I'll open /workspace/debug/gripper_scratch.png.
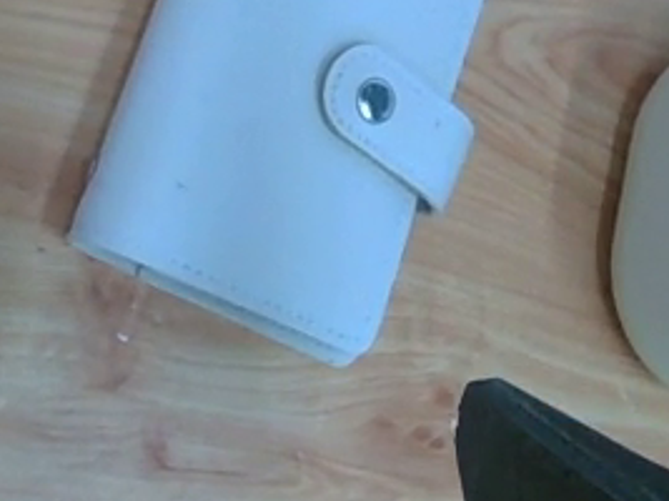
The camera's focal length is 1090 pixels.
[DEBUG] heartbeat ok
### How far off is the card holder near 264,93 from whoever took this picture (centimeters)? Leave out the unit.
23.1

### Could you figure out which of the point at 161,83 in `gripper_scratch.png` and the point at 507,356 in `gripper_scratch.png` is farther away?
point at 507,356 in `gripper_scratch.png`

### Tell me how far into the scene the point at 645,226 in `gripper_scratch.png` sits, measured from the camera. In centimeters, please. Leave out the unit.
29.0

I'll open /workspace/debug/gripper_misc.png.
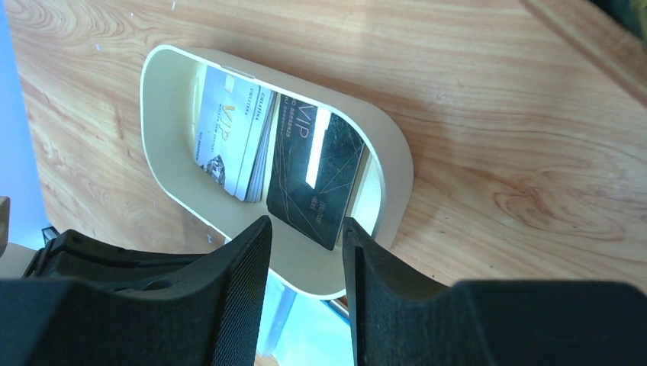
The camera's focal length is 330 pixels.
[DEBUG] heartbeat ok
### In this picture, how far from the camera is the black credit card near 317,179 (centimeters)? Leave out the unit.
19.5

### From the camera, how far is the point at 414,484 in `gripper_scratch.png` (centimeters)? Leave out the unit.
27.3

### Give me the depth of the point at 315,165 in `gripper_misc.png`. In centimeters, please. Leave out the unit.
19.3

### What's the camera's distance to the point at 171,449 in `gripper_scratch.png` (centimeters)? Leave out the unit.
23.8

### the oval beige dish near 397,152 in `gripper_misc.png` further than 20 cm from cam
no

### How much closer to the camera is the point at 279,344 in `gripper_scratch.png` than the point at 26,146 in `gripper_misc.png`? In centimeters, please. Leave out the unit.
31.8

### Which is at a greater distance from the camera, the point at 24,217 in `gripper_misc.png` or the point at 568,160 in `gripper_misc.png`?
point at 24,217 in `gripper_misc.png`

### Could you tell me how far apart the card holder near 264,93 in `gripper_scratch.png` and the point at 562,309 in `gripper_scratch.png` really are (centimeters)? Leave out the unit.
11.2

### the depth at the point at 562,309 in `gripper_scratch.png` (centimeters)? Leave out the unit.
29.9

